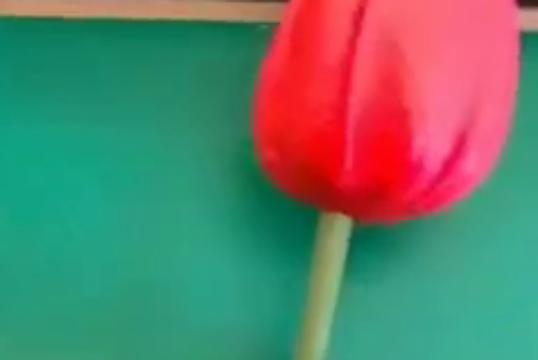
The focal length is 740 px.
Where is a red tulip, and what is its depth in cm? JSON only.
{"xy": [387, 48], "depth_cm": 8.6}
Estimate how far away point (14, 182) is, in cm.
11.7
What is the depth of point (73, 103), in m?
0.120
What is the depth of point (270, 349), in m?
0.106
